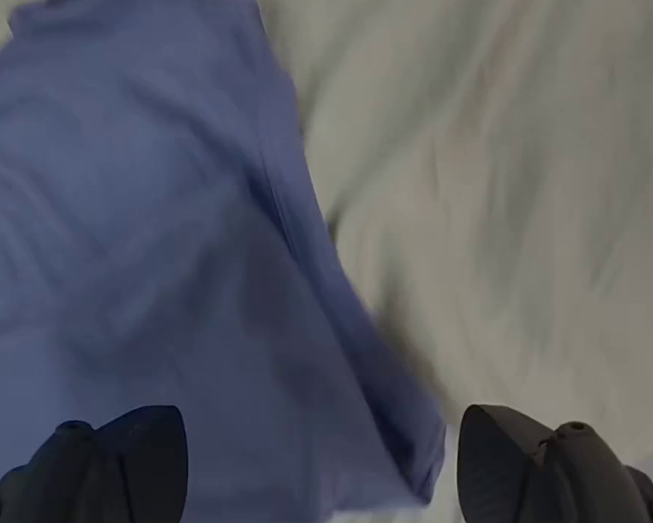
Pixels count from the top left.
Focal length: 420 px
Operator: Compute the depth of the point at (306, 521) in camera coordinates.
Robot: The distance from the camera to the point at (306, 521) comes out to 16.2 cm.
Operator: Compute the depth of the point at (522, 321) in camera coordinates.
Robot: The distance from the camera to the point at (522, 321) comes out to 16.4 cm.
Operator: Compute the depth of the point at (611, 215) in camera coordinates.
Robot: The distance from the camera to the point at (611, 215) comes out to 16.6 cm.
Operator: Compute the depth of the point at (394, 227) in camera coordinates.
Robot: The distance from the camera to the point at (394, 227) comes out to 18.4 cm.
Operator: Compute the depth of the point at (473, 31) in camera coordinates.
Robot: The distance from the camera to the point at (473, 31) comes out to 20.5 cm.
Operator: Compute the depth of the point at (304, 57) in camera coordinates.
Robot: The distance from the camera to the point at (304, 57) comes out to 22.2 cm.
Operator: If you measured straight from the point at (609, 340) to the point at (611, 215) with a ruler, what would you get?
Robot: The segment joining the point at (609, 340) and the point at (611, 215) has a length of 5.7 cm.
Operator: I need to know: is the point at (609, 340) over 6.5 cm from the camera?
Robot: yes
